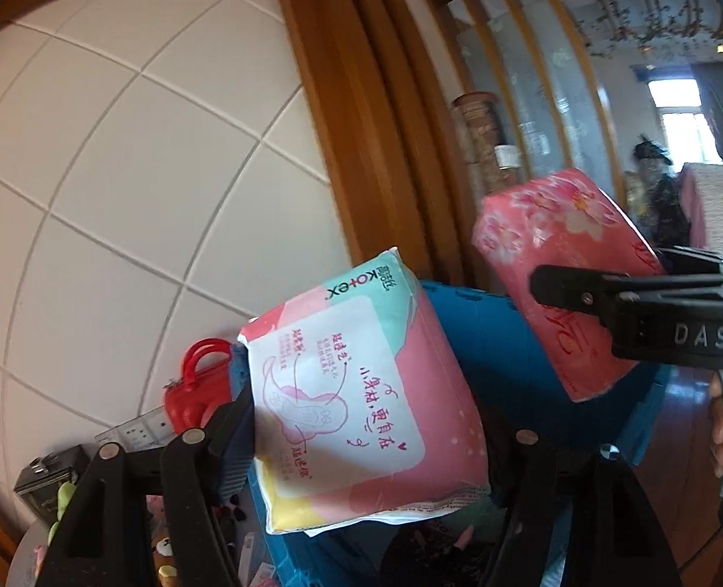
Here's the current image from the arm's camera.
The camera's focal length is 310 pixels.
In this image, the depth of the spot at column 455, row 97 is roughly 1157 mm.
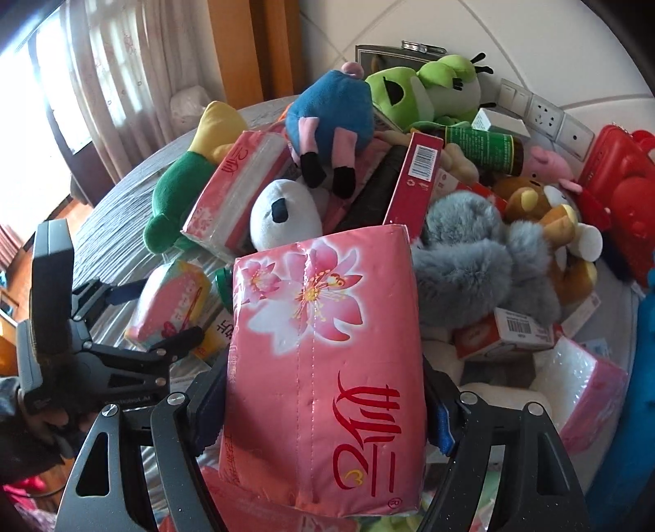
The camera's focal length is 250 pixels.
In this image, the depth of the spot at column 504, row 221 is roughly 187 mm.
